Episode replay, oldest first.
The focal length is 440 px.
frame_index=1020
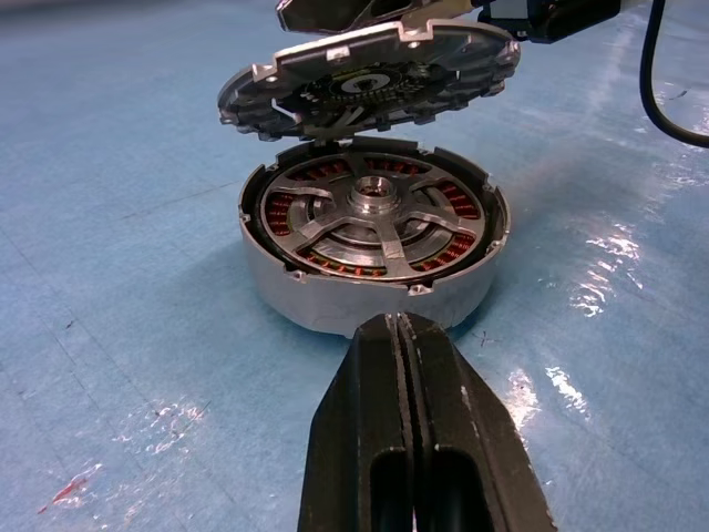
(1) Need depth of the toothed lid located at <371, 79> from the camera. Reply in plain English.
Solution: Depth: 11.8 cm.
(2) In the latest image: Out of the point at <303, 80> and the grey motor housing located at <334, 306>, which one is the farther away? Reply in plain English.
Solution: The grey motor housing located at <334, 306>, it's more distant.
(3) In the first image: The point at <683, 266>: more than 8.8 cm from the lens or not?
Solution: yes
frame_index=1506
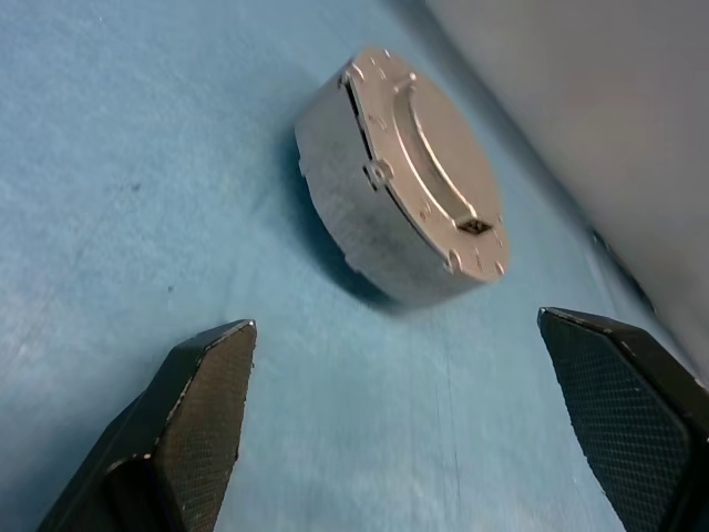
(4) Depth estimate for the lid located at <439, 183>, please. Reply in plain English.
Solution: Around 14.5 cm.
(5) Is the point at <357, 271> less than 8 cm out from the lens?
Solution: no
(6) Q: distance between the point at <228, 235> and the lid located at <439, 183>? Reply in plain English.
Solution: Roughly 7.0 cm.
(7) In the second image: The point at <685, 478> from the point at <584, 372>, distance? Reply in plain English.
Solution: Approximately 2.6 cm.
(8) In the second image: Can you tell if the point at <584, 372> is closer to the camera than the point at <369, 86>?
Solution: yes
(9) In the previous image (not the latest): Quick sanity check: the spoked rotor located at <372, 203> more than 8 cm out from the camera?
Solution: yes
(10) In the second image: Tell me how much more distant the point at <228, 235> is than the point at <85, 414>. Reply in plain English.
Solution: I'd say 4.1 cm.
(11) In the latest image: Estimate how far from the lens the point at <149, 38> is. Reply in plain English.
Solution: That's 13.4 cm.
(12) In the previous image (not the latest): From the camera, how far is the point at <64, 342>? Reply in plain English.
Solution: Maybe 14.3 cm.
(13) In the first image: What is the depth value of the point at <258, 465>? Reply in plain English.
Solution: 11.6 cm or so.
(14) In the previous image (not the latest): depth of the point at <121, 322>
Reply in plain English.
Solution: The depth is 15.1 cm.
